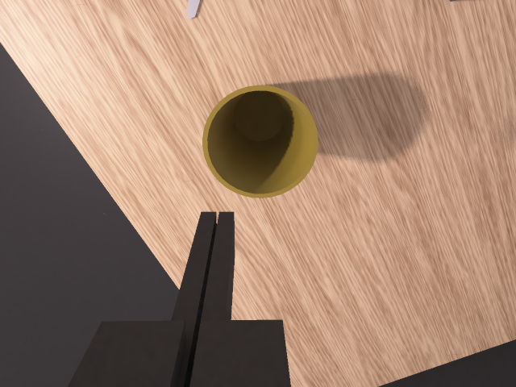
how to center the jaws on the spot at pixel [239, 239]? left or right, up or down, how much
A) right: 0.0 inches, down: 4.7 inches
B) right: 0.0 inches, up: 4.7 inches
A

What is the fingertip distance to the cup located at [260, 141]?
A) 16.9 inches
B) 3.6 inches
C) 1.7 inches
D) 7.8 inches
D

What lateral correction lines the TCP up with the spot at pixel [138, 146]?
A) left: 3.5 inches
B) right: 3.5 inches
A

